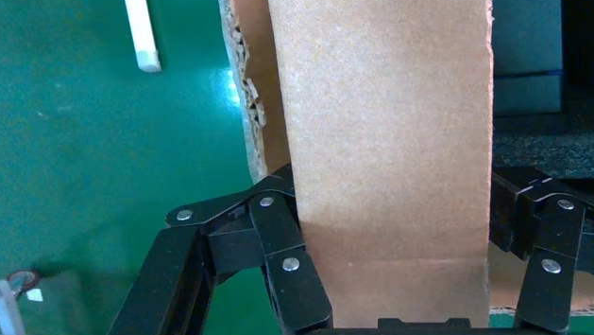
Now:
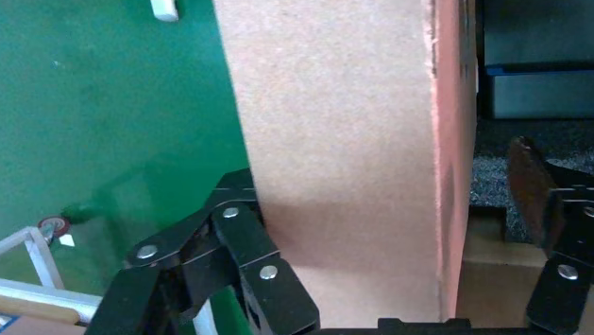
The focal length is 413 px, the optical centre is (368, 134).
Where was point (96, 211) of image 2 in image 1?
[67, 264]
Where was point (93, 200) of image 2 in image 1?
[64, 253]
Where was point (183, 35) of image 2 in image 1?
[164, 84]
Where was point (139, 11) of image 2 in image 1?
[122, 65]
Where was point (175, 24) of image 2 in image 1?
[157, 74]
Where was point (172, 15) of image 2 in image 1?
[155, 66]
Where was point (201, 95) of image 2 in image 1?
[179, 142]
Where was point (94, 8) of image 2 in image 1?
[79, 66]
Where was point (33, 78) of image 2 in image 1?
[12, 133]
